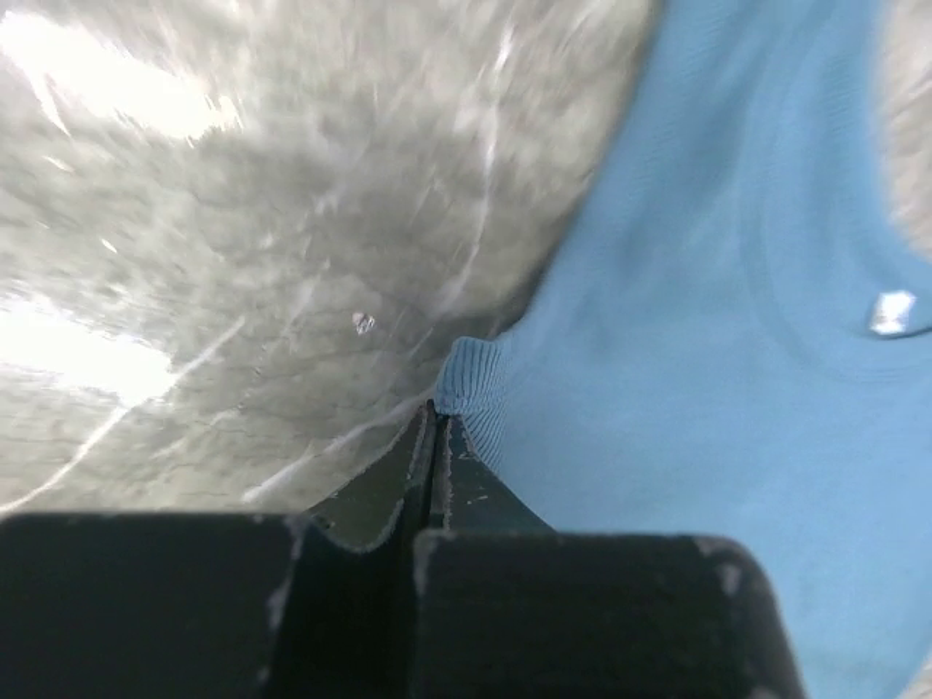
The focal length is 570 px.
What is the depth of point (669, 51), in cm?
17.1
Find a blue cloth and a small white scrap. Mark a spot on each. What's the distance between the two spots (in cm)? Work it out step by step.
Blue cloth: at (696, 377), depth ~ 19.8 cm
Small white scrap: at (894, 305), depth ~ 21.7 cm
Difference across the image ~ 8.9 cm
Depth difference = 21.7 - 19.8 = 1.9 cm
Total distance = sqrt(difference across the image**2 + depth difference**2) = sqrt(8.9**2 + 1.9**2) = 9.1 cm
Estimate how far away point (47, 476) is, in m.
0.16
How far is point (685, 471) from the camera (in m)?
0.21
